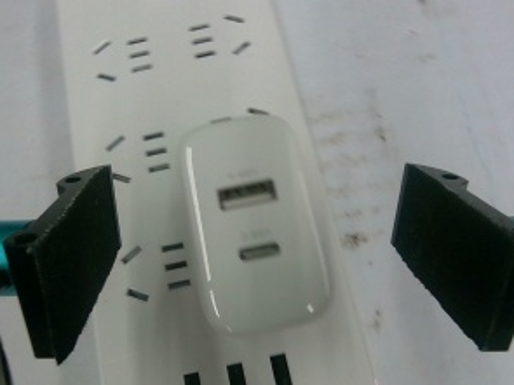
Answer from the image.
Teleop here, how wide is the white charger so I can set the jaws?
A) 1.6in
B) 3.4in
A
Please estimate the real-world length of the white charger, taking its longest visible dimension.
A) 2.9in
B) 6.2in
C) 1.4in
A
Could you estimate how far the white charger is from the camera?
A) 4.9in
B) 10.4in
A
